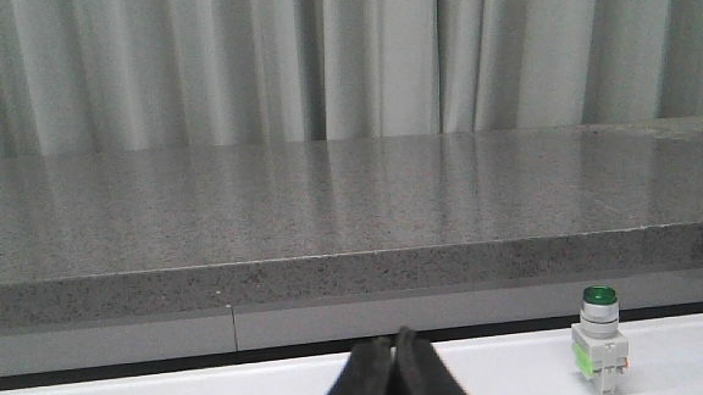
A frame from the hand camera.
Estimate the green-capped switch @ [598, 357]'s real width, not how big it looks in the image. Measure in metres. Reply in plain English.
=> The span of the green-capped switch @ [598, 357] from edge to edge is 0.039 metres.
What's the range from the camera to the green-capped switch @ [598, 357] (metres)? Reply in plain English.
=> The range from the camera to the green-capped switch @ [598, 357] is 0.449 metres.
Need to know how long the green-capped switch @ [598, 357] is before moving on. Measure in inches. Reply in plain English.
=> Along its longest axis, the green-capped switch @ [598, 357] measures 3.3 inches.
